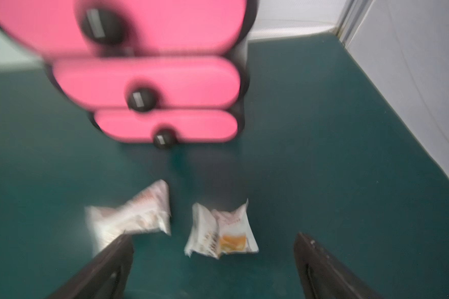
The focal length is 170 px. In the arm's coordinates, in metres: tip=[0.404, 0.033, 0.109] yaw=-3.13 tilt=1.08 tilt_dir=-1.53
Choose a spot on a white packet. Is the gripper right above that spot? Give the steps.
White packet: at (221, 232)
Going straight down, the gripper lands at: (214, 262)
Offset right in the image ~ 0.007 m
Offset up in the image ~ 0.023 m
Image right, in the arm's axes = (cos(yaw), sin(yaw)) = (cos(-3.13), sin(-3.13)) = (-1.000, -0.012)
Image up, in the arm's axes = (-sin(yaw), cos(yaw)) = (0.012, -1.000)
Move = offset right * image right + offset up * image up = 0.007 * (-1.000, -0.012) + 0.023 * (0.012, -1.000) = (-0.007, -0.023) m
Goal = tip + move = (0.404, 0.033) + (-0.007, -0.023) = (0.397, 0.010) m
Length of the move = sqrt((-0.007)**2 + (-0.023)**2) = 0.024 m
Lined up (within 0.02 m)? 0.024 >= 0.02, so no
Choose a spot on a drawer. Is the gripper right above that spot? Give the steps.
Drawer: at (146, 82)
Going straight down, the gripper lands at: (214, 262)
Offset right in the image ~ -0.060 m
Offset up in the image ~ 0.131 m
Image right, in the arm's axes = (cos(yaw), sin(yaw)) = (cos(-3.13), sin(-3.13)) = (-1.000, -0.012)
Image up, in the arm's axes = (-sin(yaw), cos(yaw)) = (0.012, -1.000)
Move = offset right * image right + offset up * image up = -0.060 * (-1.000, -0.012) + 0.131 * (0.012, -1.000) = (0.062, -0.130) m
Goal = tip + move = (0.404, 0.033) + (0.062, -0.130) = (0.466, -0.097) m
Length of the move = sqrt(0.062**2 + (-0.130)**2) = 0.144 m
Lined up (within 0.02 m)? 0.144 >= 0.02, so no
